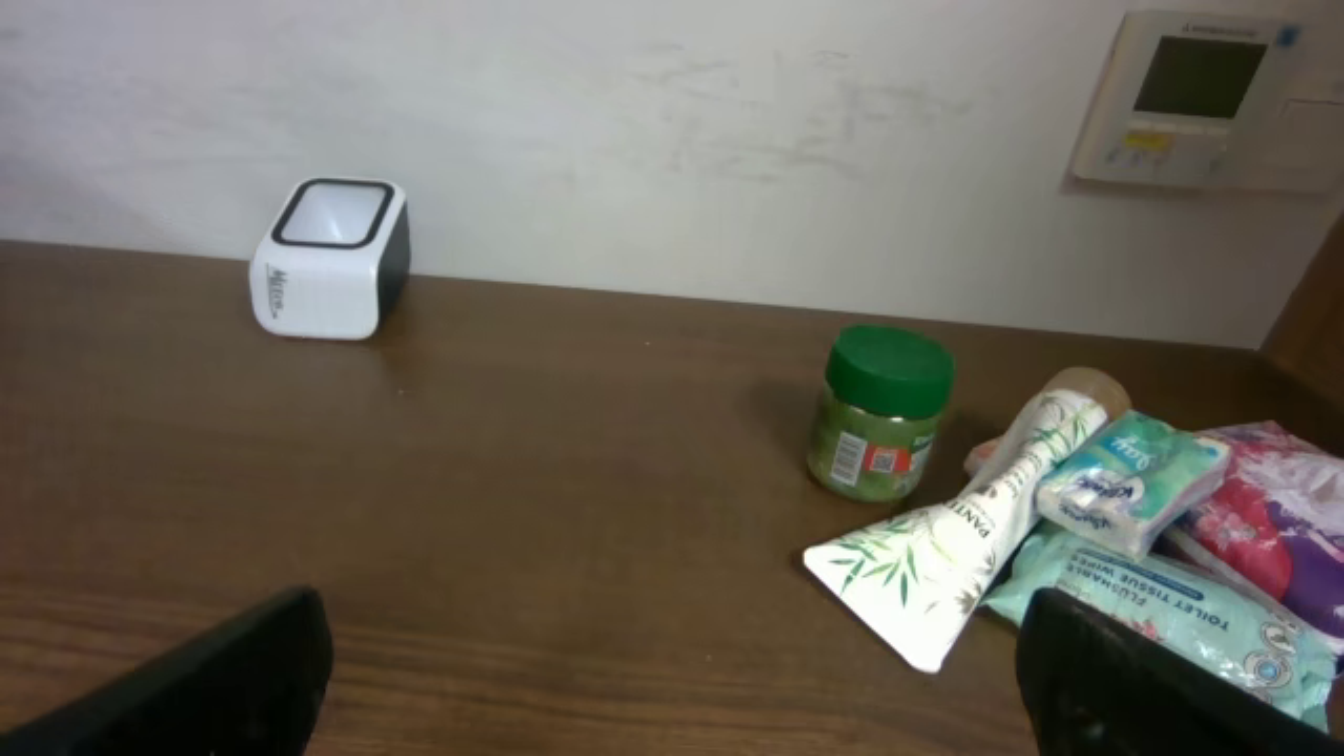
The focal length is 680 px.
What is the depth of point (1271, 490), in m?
0.327
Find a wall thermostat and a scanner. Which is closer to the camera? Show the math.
Wall thermostat: at (1198, 95), depth ≈ 53.7 cm
Scanner: at (328, 259), depth ≈ 47.9 cm
Comparison: 47.9 < 53.7
Answer: scanner
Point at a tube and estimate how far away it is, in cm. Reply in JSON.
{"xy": [977, 528], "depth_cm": 31.5}
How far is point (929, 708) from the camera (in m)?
0.280
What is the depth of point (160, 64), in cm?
54.8
